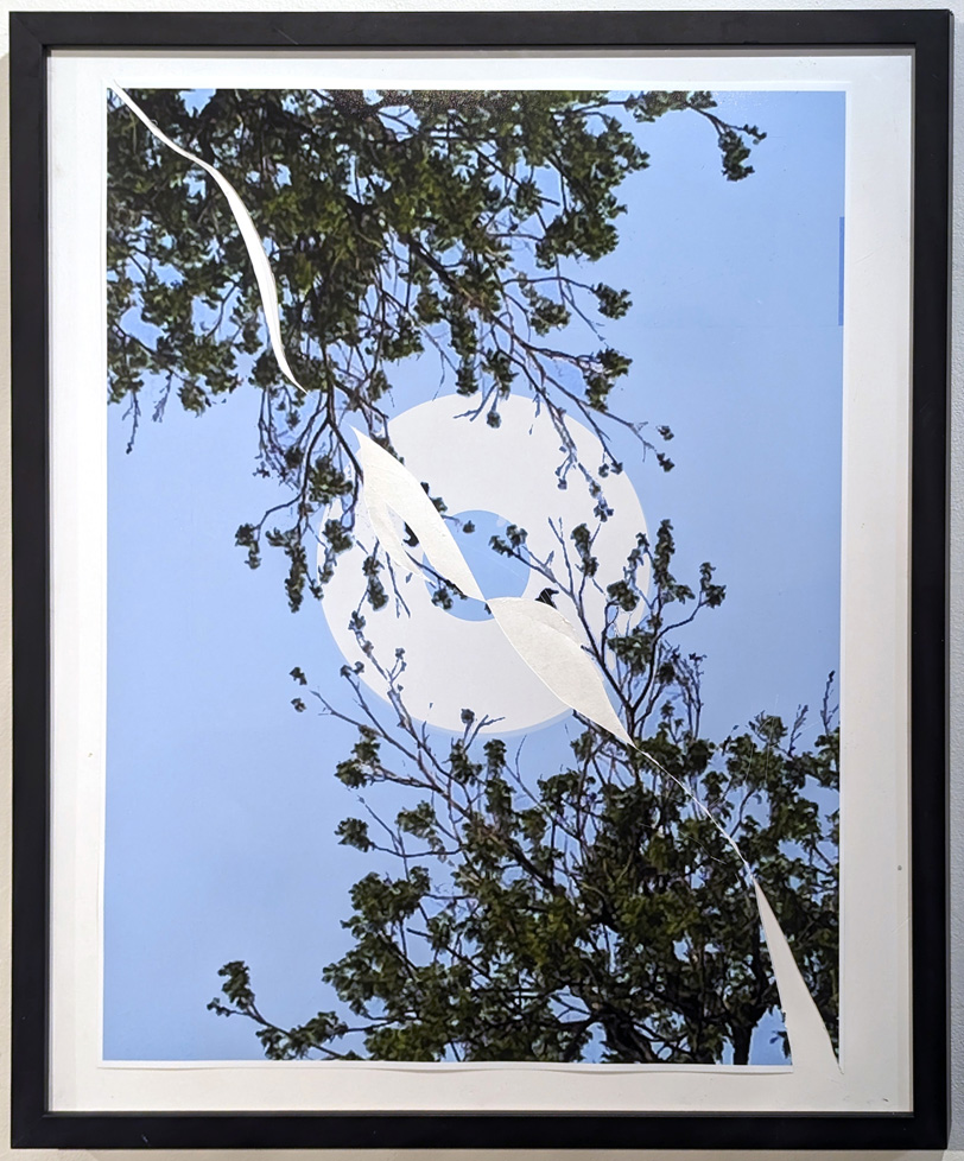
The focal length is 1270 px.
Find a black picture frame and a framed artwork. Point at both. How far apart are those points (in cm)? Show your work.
Black picture frame: pixel (924, 575), depth ≈ 60.6 cm
Framed artwork: pixel (476, 576), depth ≈ 60.6 cm
Difference across the image ≈ 21.4 cm
Depth difference = 60.6 − 60.6 = 0.0 cm
Total distance = √(difference across the image² + depth difference²) = √(21.4² + 0.0²) = 21.4 cm
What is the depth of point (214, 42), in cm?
60.1
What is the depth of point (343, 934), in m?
0.606
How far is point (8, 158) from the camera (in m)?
0.613
